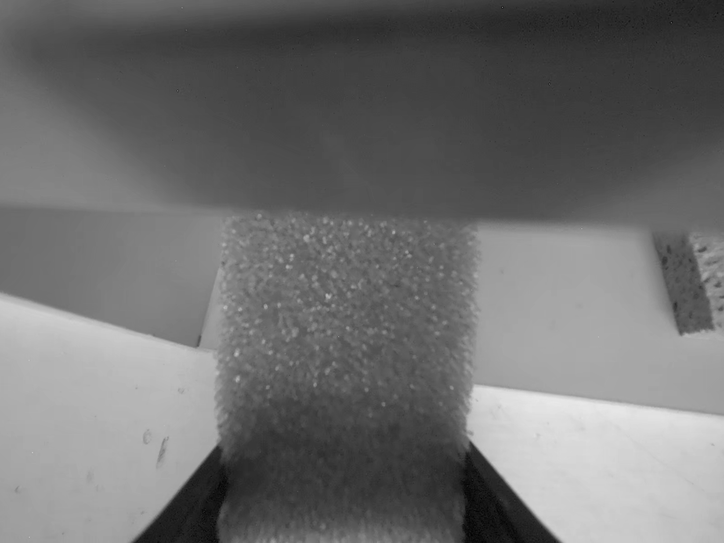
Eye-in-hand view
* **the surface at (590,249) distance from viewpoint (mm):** 144
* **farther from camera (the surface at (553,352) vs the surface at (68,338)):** surface at (68,338)
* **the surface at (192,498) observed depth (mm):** 66
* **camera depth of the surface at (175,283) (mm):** 122
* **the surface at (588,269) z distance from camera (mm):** 141
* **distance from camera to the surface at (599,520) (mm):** 121
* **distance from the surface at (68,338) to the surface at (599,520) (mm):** 257
